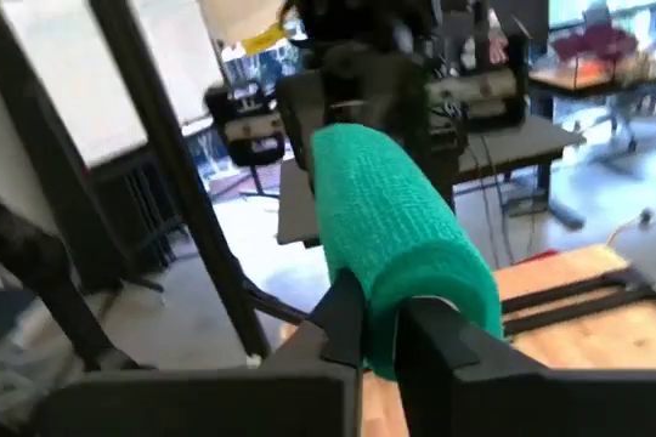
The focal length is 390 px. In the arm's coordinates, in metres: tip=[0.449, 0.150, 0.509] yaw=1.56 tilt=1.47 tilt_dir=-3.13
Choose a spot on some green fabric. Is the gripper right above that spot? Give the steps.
Green fabric: at (395, 238)
Spot straight below the gripper: (378, 285)
Offset right in the image ≈ 0.007 m
Offset up in the image ≈ -0.008 m (measured in the arm's xy plane; from this camera angle, the point appears above the landing spot)
Image right, in the arm's axes = (cos(yaw), sin(yaw)) = (cos(1.56), sin(1.56)) = (0.011, 1.000)
Image up, in the arm's axes = (-sin(yaw), cos(yaw)) = (-1.000, 0.011)
Move = offset right × image right + offset up × image up = 0.007 × (0.011, 1.000) + (-0.008) × (-1.000, 0.011) = (0.008, 0.007) m
Goal = tip + move = (0.449, 0.150) + (0.008, 0.007) = (0.457, 0.157) m
Distance to move = √(0.008² + 0.007²) = 0.011 m
Lined up (within 0.02 m)? 0.011 < 0.02, so yes
